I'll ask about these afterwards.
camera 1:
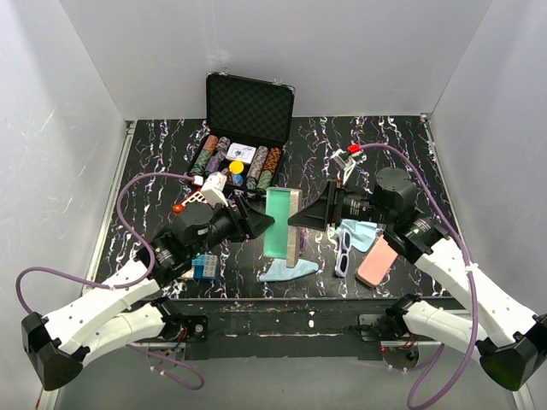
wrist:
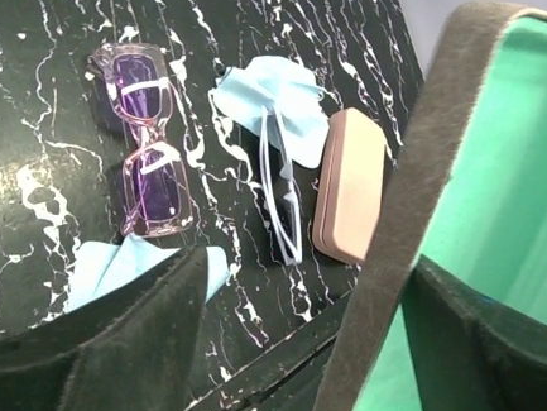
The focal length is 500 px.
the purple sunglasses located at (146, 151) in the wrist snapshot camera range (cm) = 38.7
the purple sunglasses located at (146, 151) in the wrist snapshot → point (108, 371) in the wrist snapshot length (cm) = 32.3
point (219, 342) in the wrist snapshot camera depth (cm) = 40.4
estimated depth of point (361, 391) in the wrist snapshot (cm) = 14.2
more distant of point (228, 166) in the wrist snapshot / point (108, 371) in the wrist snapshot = point (228, 166) in the wrist snapshot
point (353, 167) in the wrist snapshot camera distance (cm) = 51.7
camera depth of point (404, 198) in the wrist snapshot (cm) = 12.1
